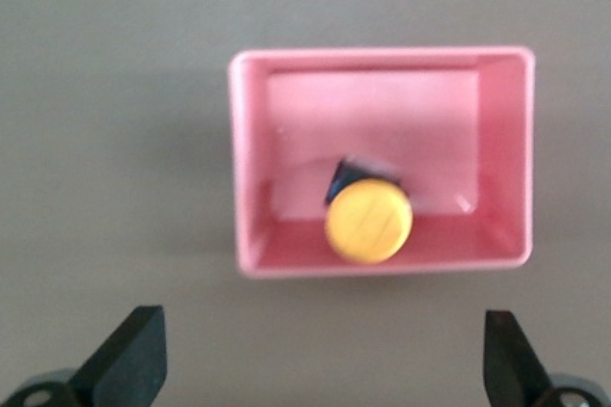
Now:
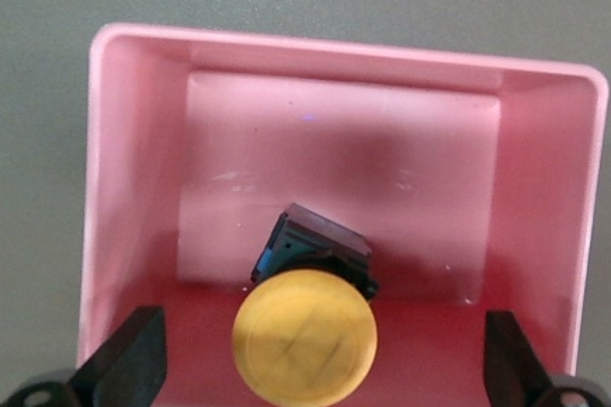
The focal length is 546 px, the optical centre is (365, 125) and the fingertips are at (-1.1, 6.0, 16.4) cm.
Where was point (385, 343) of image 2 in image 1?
[416, 232]
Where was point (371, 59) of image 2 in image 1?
[390, 57]
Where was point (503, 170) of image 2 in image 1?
[482, 119]
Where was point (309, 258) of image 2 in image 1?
[364, 176]
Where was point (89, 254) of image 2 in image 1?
[241, 190]
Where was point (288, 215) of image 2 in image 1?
[345, 160]
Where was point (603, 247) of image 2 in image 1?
[557, 167]
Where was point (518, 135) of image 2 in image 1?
[489, 94]
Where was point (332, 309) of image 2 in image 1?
[383, 199]
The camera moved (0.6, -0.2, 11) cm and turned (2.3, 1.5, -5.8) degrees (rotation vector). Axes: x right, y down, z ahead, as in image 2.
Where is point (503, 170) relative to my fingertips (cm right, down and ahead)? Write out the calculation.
Same point in image 1: (482, 119)
Lens distortion: small
With the camera's turn undone = (482, 119) rotated by (-2.3, -1.5, 5.8) degrees = (466, 152)
Shift in x = 466 - 503 = -37 px
Pixels from centre = 466 - 365 = 101 px
Depth = (focal length * move right - pixels from centre * move ahead) / shift = (546 * 0.6 - 101 * 11) / (-37) = (327.6 - 1111) / (-37) = -783.4 / (-37) = 21.2 cm
Right of the camera = (x - centre x) * depth / focal length = (503 - 365) * 21.2 / 546 = 5.4 cm
Down from the camera = (y - centre y) * depth / focal length = (170 - 125) * 21.2 / 546 = 1.7 cm
Offset = (right, down, depth) - fingertips = (5.4, 1.7, 21.2) - (-1.1, 6.0, 16.4) = (6.5, -4.3, 4.8) cm
Would the fingertips close on that exact spot? no
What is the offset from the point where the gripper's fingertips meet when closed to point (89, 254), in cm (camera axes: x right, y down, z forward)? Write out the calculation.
Same point in image 1: (241, 190)
Lens distortion: small
With the camera's turn undone = (241, 190) rotated by (-2.3, -1.5, 5.8) degrees = (218, 199)
Shift in x = 218 - 89 = 129 px
Pixels from centre = 218 - 365 = -147 px
Depth = (focal length * move right - pixels from centre * move ahead) / shift = (546 * 0.6 - (-147) * 11) / 129 = (327.6 - (-1617)) / 129 = 1944.6 / 129 = 15.1 cm
Right of the camera = (x - centre x) * depth / focal length = (89 - 365) * 15.1 / 546 = -7.6 cm
Down from the camera = (y - centre y) * depth / focal length = (254 - 125) * 15.1 / 546 = 3.6 cm
Offset = (right, down, depth) - fingertips = (-7.6, 3.6, 15.1) - (-1.1, 6.0, 16.4) = (-6.5, -2.4, -1.3) cm
Would the fingertips close on that exact spot? no
